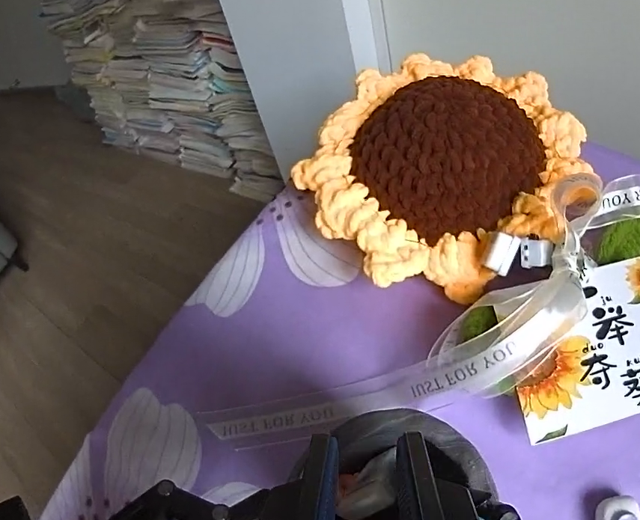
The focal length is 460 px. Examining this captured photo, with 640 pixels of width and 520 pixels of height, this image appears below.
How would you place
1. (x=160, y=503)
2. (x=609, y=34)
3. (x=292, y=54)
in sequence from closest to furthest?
1. (x=160, y=503)
2. (x=609, y=34)
3. (x=292, y=54)

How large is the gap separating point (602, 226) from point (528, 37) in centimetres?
37.4

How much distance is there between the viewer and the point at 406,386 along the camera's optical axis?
25.2 cm

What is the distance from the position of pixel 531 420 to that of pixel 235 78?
0.933 metres

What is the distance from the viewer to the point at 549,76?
0.524 m

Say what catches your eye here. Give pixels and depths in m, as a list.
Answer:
- crocheted sunflower [444,173]: 0.270 m
- card [608,369]: 0.211 m

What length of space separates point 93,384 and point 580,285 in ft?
3.414

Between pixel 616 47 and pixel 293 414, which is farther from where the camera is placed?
pixel 616 47

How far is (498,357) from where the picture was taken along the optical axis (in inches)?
8.41

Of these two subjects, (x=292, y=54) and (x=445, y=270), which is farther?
(x=292, y=54)

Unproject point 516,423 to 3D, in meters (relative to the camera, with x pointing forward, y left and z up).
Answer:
(0.232, -0.111, -0.091)

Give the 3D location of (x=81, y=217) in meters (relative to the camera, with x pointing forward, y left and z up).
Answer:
(1.370, 0.782, 0.161)

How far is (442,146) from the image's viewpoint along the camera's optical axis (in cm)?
27.1

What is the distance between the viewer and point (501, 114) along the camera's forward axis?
0.278 m

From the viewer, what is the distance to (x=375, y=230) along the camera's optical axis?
0.286 m

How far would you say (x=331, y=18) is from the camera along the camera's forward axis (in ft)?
1.914

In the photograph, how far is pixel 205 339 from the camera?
1.036 feet

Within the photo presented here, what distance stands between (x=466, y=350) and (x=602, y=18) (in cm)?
46.7
